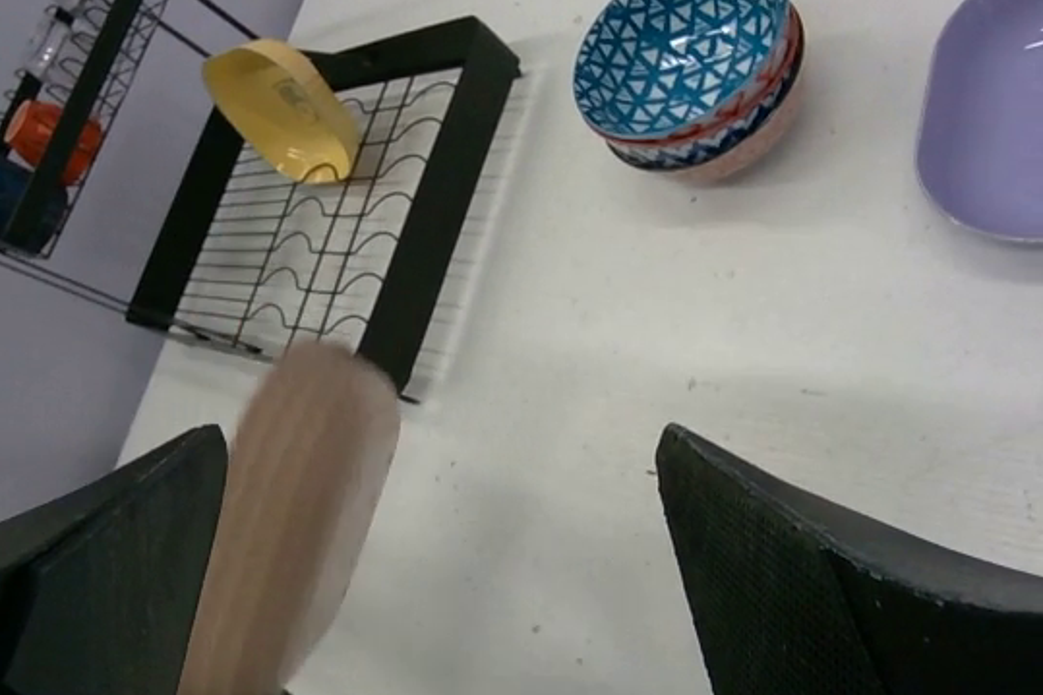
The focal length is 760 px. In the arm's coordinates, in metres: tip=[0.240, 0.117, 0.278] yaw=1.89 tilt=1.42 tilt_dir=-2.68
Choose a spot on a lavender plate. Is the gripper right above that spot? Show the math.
Lavender plate: pixel (983, 115)
Going straight down, the gripper lands at: (855, 581)
Gap right in the image ≈ 0.105 m
Gap up in the image ≈ 0.199 m
Image right, in the arm's axes = (cos(yaw), sin(yaw)) = (cos(1.89), sin(1.89)) = (-0.314, 0.949)
Image up, in the arm's axes = (-sin(yaw), cos(yaw)) = (-0.949, -0.314)
Move = gap right × image right + gap up × image up = 0.105 × (-0.314, 0.949) + 0.199 × (-0.949, -0.314) = (-0.222, 0.037) m
Goal = tip + move = (0.240, 0.117) + (-0.222, 0.037) = (0.018, 0.154) m
Length of the move = √((-0.222)² + 0.037²) = 0.225 m
Lined up (within 0.02 m)? 0.225 ≥ 0.02, so no
